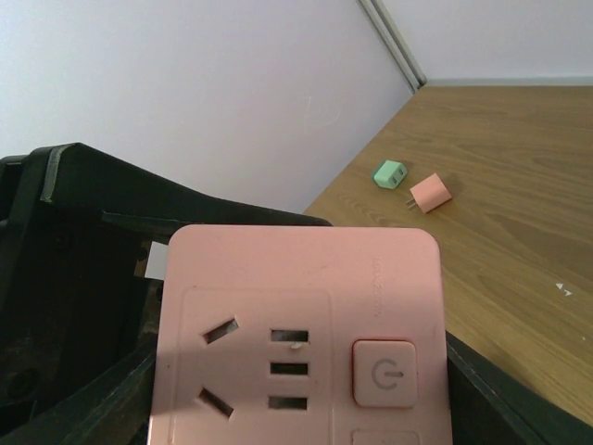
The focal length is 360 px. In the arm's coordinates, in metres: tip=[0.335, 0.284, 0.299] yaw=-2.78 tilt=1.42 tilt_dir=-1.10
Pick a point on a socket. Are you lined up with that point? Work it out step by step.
Socket: at (301, 336)
Going straight down, the gripper lands at: (299, 348)
Offset right in the image ≈ 0.013 m
Offset up in the image ≈ -0.010 m, ignoring height (the point only appears above the landing spot because of the viewpoint)
Image right, in the arm's axes = (cos(yaw), sin(yaw)) = (cos(-2.78), sin(-2.78)) = (-0.935, -0.354)
Image up, in the arm's axes = (-sin(yaw), cos(yaw)) = (0.354, -0.935)
Move = offset right × image right + offset up × image up = 0.013 × (-0.935, -0.354) + (-0.010) × (0.354, -0.935) = (-0.016, 0.005) m
Target = tip + move = (0.335, 0.284) + (-0.016, 0.005) = (0.319, 0.289) m
Distance to move = √((-0.016)² + 0.005²) = 0.017 m
Lined up (within 0.02 m)? 0.017 < 0.02, so yes
